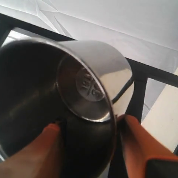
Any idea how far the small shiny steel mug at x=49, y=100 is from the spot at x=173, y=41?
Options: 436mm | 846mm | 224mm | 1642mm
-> 436mm
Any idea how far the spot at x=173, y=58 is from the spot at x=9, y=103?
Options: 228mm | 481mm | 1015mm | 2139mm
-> 481mm
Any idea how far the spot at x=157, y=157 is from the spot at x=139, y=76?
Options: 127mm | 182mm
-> 127mm
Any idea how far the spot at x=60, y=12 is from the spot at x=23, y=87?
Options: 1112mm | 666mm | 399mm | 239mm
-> 399mm
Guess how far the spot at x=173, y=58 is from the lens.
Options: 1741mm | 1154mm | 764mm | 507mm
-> 507mm
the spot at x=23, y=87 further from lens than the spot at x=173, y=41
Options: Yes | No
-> No
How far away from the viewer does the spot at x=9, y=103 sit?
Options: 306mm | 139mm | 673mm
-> 139mm
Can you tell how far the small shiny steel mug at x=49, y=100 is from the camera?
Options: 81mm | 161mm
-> 161mm
